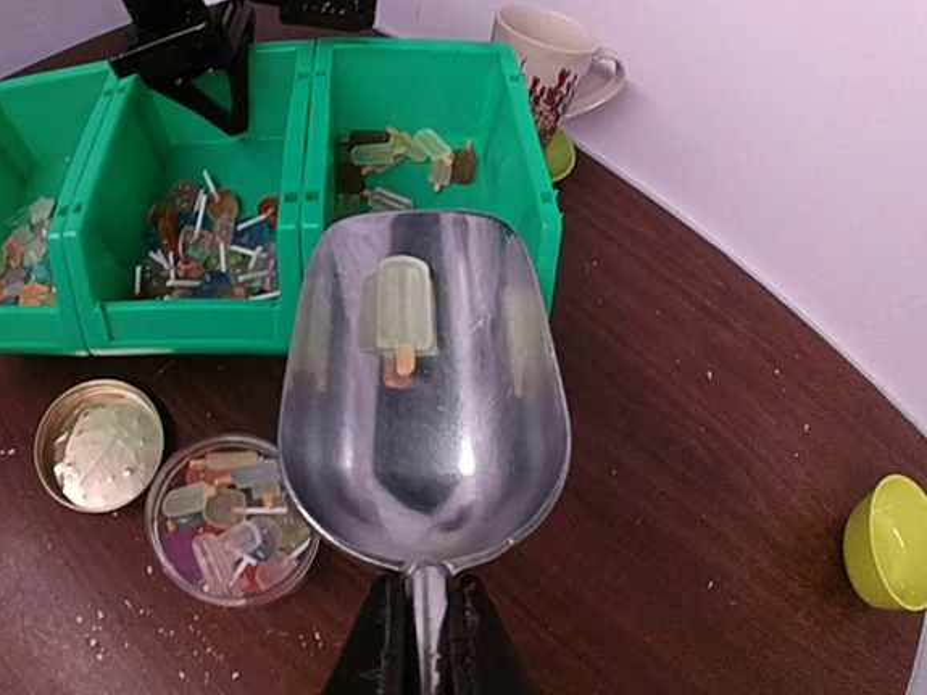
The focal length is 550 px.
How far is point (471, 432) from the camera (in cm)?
9.6
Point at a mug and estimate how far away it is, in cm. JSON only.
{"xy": [557, 50], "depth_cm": 39.2}
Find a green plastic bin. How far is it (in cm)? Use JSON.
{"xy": [26, 139], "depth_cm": 31.6}
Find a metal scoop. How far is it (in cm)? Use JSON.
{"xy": [423, 460], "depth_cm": 9.3}
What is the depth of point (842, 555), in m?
0.315
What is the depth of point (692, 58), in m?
0.443
